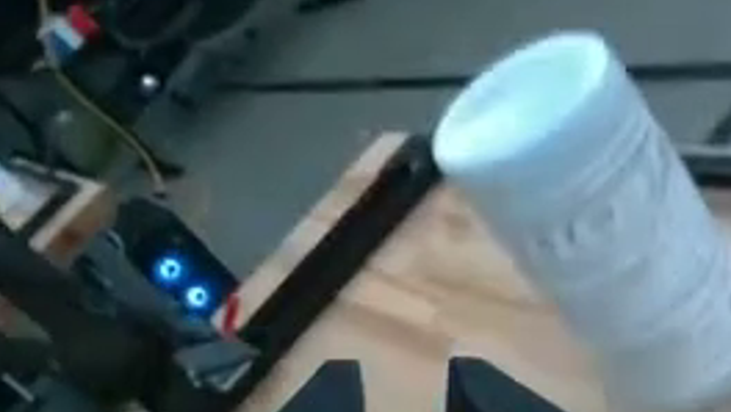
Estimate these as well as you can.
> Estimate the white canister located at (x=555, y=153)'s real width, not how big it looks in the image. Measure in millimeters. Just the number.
98
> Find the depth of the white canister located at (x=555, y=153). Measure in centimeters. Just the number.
43.8
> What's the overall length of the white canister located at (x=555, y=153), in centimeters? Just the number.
23.0
